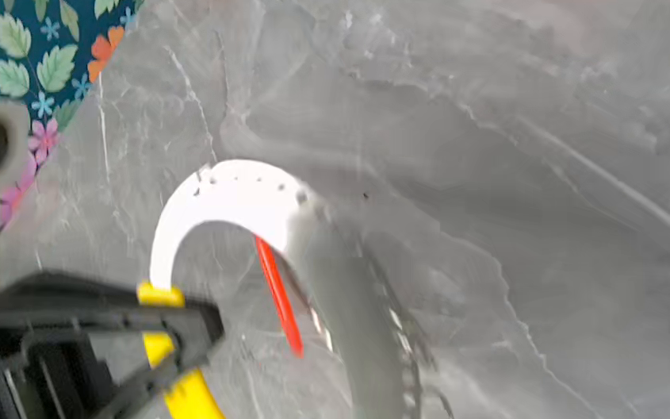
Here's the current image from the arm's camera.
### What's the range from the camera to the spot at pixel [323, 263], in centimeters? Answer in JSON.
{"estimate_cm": 18.6}

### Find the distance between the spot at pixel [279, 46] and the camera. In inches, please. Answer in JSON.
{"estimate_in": 22.9}

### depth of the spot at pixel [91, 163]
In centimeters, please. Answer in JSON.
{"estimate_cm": 61.6}

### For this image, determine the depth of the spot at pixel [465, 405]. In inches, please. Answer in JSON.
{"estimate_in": 13.8}

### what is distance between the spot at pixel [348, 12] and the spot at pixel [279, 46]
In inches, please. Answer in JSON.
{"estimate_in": 3.2}

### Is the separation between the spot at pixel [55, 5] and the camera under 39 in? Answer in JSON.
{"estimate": true}

